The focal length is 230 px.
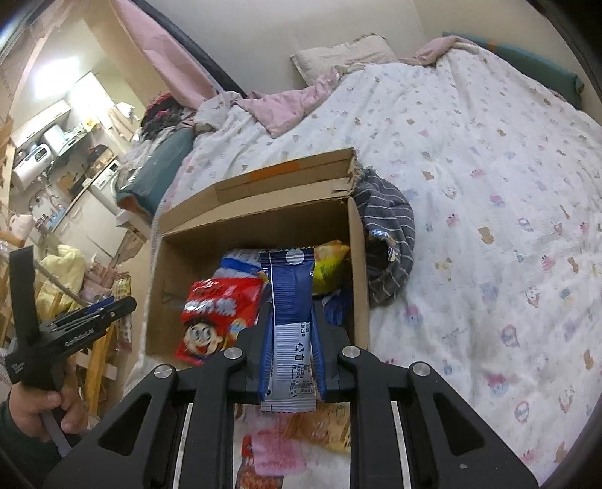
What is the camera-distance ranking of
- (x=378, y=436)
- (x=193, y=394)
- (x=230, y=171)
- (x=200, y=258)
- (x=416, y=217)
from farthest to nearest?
(x=230, y=171), (x=200, y=258), (x=416, y=217), (x=193, y=394), (x=378, y=436)

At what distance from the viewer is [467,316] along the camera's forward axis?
200 millimetres

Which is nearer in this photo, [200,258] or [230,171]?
[200,258]

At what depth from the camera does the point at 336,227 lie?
26.4cm

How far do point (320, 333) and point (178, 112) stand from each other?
3.510ft

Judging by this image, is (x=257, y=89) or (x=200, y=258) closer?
(x=200, y=258)

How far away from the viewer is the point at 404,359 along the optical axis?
0.217m

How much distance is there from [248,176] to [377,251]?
0.283 metres

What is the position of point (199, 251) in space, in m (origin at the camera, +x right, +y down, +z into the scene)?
(-0.149, 0.002, 0.357)

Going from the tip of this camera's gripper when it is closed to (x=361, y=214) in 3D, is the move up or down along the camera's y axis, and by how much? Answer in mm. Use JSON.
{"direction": "up", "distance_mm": 84}

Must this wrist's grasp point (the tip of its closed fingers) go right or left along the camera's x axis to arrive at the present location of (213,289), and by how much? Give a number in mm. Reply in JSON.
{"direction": "left", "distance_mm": 94}

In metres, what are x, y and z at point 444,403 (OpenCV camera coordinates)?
(0.046, 0.046, 0.047)

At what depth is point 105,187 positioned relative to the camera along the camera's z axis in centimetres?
199.5

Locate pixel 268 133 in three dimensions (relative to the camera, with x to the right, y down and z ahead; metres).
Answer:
(-0.080, -0.407, 0.731)

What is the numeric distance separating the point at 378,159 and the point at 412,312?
307mm

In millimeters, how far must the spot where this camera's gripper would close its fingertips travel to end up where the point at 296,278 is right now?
26

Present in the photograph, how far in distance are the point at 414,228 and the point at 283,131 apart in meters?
0.590

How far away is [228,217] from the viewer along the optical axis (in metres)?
0.265

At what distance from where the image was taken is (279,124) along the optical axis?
2.294ft

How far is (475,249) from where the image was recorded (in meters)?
0.229

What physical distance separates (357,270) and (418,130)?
1.367 feet

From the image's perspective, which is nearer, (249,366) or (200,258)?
(249,366)

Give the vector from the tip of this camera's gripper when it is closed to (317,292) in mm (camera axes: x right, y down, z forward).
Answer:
(27, 8, 118)

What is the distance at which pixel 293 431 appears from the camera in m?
0.205

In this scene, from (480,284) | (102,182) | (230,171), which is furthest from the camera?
(102,182)

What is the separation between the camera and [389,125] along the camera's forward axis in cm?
45.8
